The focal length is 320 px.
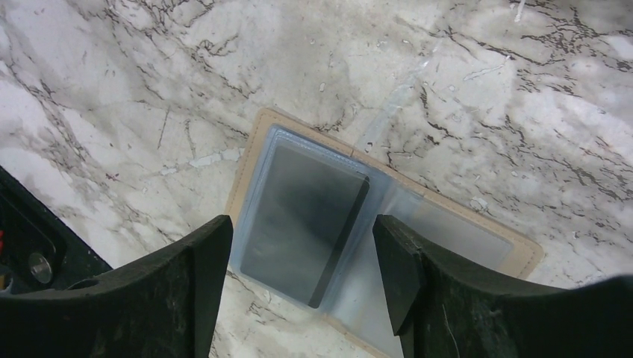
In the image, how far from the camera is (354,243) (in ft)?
0.600

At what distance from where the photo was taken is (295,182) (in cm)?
18.9

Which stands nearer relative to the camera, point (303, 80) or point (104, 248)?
point (303, 80)

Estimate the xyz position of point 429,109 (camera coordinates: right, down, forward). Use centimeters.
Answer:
(5.4, -3.5, 15.7)

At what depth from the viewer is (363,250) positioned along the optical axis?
7.14 inches

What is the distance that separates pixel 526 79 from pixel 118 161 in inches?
10.31

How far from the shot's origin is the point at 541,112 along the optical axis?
5.54 inches

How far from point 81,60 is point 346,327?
261 mm

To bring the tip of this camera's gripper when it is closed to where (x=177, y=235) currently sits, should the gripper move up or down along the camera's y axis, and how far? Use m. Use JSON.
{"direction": "down", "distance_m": 0.021}

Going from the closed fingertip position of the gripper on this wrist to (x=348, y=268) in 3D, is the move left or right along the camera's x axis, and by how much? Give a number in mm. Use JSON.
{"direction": "right", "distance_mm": 24}

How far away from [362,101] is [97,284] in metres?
0.136

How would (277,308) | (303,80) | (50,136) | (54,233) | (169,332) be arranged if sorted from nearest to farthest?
(169,332) → (303,80) → (277,308) → (50,136) → (54,233)

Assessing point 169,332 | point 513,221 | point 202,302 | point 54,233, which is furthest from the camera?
point 54,233

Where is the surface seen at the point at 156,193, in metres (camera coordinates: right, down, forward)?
(-0.117, 0.009, 0.232)

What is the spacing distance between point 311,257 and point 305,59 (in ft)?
0.373

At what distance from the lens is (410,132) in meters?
0.162

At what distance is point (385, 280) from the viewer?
133 millimetres

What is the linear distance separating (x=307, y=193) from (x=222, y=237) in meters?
0.068

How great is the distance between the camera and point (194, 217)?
0.224m

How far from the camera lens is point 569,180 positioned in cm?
14.2

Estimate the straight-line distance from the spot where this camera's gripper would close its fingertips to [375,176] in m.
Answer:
0.048

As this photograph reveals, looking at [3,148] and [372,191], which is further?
[3,148]

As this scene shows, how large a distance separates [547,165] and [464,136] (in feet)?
0.124

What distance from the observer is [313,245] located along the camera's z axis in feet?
0.633

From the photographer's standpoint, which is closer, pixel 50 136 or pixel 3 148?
pixel 50 136

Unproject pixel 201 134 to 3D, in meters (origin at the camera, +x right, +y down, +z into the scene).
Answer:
(-0.075, -0.030, 0.207)

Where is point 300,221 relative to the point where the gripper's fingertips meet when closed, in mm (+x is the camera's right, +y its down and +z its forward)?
(-4, 6, 44)
